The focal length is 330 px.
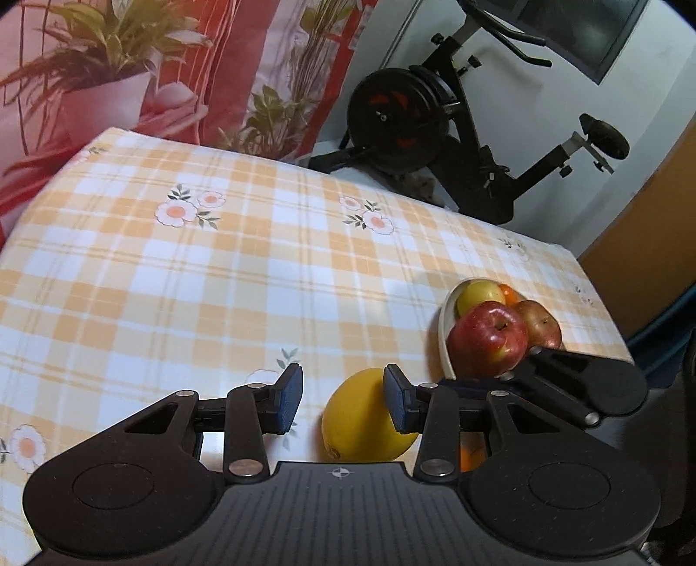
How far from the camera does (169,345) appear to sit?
0.190 m

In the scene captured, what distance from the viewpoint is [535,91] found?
1.004 m

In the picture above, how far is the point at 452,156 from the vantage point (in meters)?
1.167

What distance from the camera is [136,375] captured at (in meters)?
0.169

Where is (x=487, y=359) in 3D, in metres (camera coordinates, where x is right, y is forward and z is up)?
(0.109, 0.220, -0.048)

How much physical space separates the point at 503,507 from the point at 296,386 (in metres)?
0.097

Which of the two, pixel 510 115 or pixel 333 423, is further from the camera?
pixel 510 115

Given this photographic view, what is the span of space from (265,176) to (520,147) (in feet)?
4.324

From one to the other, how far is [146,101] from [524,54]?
1.394m

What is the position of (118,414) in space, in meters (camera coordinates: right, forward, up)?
(-0.131, 0.149, -0.071)

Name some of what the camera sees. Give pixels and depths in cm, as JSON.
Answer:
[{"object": "white bowl", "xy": [442, 331], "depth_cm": 25.6}, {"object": "yellow lemon", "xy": [361, 418], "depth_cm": 14.9}, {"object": "exercise bike", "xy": [435, 126], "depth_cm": 111.8}, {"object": "red plant-print curtain", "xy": [244, 65], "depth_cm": 48.1}, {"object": "red apple", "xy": [487, 340], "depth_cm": 22.1}]

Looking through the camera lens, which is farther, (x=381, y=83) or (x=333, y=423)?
(x=381, y=83)

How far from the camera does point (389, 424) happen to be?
149mm

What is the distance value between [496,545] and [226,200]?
1.046ft

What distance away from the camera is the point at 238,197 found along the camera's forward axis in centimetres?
30.1

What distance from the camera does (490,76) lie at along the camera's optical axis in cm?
109.5

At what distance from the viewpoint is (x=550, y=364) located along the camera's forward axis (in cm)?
16.6

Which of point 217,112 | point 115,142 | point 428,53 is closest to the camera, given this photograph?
point 115,142
